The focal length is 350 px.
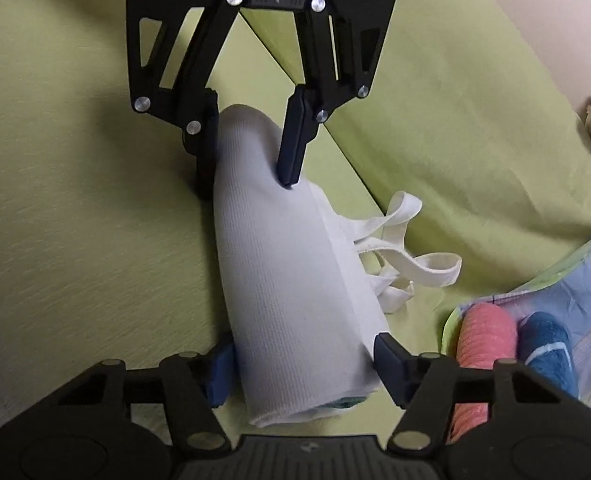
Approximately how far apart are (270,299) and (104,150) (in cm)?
11.4

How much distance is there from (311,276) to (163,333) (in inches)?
2.66

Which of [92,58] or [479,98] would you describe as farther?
[479,98]

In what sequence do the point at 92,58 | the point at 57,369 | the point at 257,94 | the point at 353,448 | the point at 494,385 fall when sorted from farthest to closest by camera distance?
the point at 257,94 → the point at 92,58 → the point at 57,369 → the point at 494,385 → the point at 353,448

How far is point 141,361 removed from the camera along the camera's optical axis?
123mm

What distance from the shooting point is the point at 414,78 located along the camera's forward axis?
19.68 inches

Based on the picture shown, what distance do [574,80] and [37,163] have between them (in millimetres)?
971

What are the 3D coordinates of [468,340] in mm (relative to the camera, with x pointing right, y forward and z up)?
(254, 455, -145)

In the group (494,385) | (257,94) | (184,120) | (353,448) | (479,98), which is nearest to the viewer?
(353,448)

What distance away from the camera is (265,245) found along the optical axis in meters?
0.151

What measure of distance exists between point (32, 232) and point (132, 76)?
0.233 ft

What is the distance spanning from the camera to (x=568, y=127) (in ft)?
1.479

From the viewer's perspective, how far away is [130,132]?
0.175m

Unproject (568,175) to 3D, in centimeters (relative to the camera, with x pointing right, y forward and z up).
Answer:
(45.9, 45.5, 11.8)

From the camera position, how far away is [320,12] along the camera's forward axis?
0.427ft

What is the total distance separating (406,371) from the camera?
9.9 centimetres

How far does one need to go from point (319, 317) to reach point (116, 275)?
3.33 inches

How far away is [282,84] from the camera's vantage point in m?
0.492

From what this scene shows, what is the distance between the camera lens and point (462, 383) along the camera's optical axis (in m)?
0.083

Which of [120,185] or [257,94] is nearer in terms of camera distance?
[120,185]

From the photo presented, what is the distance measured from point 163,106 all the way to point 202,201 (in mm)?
75

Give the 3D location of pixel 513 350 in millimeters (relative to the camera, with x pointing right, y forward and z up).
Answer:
(317, 420, -158)

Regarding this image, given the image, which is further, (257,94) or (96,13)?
(257,94)
